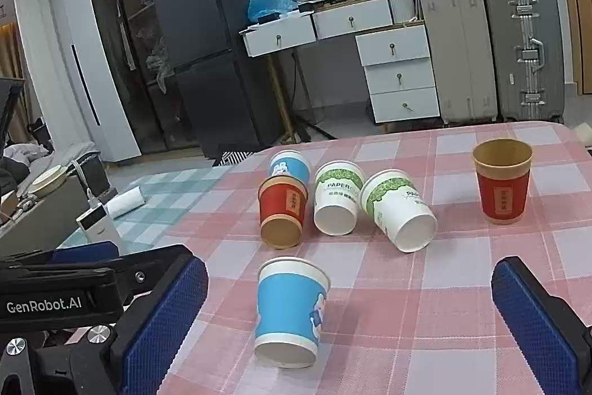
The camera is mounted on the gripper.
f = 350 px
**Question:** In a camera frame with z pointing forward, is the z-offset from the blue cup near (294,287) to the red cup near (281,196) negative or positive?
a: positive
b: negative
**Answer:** a

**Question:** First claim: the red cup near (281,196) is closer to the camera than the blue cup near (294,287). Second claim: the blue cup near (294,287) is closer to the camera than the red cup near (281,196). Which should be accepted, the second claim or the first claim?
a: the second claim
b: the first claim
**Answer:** a

